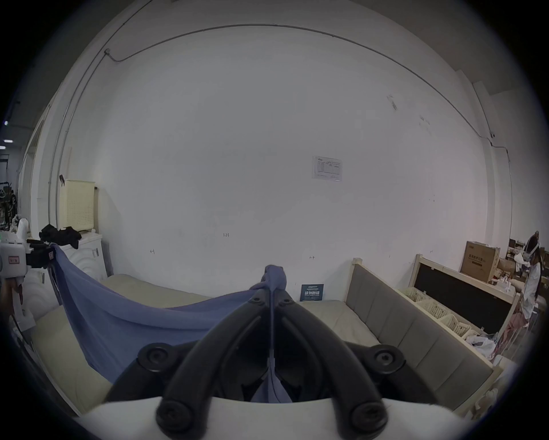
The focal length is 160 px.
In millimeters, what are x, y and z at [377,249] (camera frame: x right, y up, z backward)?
(841, -240, -1140)

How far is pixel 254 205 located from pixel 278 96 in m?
0.844

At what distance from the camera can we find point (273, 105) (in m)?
0.988

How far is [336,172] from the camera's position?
106.3 cm

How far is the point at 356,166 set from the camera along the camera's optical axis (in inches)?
41.95

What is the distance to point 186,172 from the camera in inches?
39.62

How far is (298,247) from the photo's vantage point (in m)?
1.099

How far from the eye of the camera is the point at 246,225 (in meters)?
1.065

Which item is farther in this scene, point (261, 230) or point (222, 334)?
point (261, 230)

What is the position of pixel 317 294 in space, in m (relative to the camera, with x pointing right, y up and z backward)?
(0.326, -0.562, -1.134)

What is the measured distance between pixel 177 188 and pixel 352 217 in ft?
4.210

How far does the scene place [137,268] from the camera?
1.042 meters

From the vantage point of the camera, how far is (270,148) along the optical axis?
102.4cm

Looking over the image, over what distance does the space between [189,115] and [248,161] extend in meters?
0.631

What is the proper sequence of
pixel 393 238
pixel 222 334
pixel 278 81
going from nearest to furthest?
pixel 222 334 < pixel 278 81 < pixel 393 238

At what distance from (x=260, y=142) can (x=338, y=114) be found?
0.652m

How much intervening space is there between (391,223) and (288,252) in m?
0.895

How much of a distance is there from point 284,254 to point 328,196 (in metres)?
0.504

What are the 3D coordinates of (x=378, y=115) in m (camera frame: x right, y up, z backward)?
(0.900, 0.901, -1.024)

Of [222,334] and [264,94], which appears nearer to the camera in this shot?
[222,334]

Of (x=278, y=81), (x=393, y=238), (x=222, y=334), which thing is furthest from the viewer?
(x=393, y=238)

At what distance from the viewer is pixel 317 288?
113.5 centimetres

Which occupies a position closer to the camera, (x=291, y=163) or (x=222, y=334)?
(x=222, y=334)
